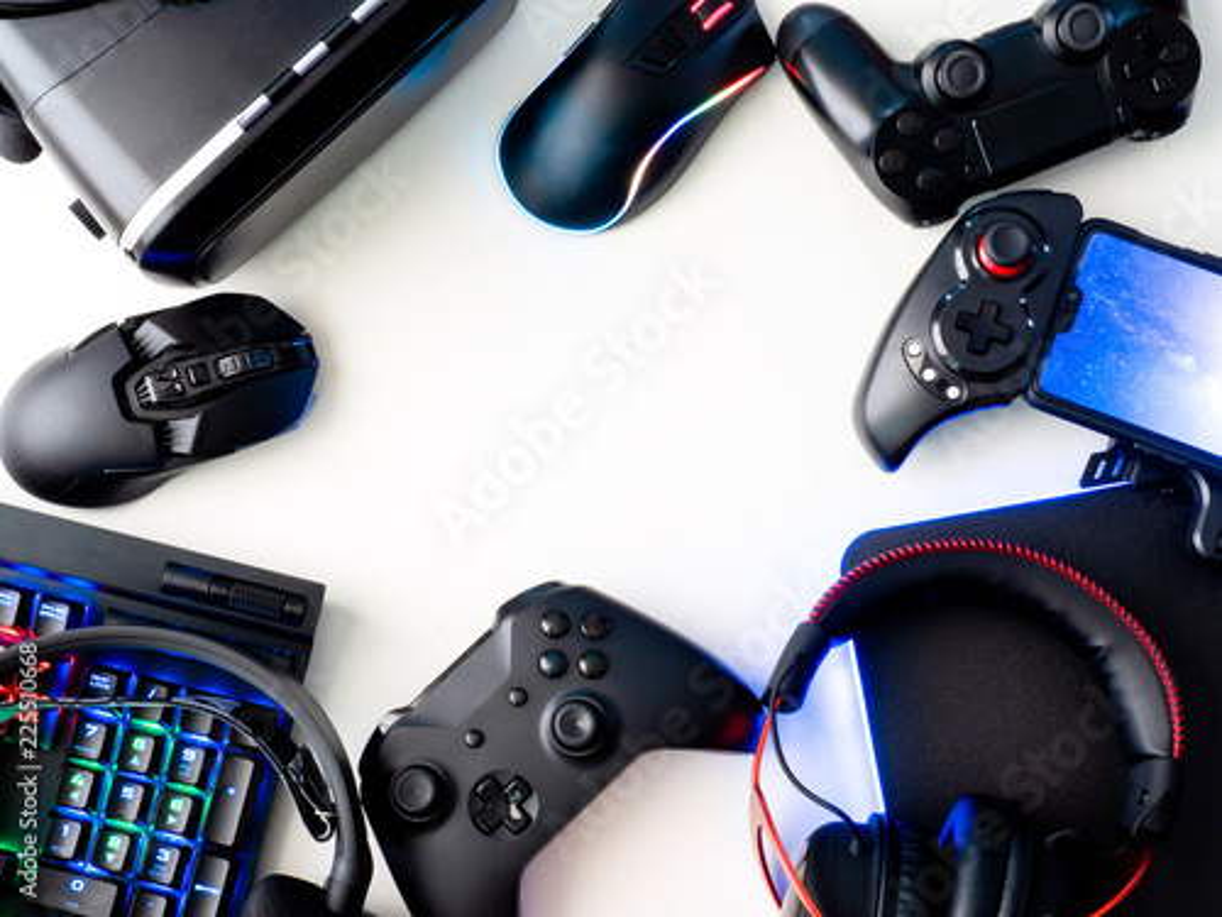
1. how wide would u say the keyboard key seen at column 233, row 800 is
16 mm.
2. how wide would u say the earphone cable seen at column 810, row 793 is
3 mm.
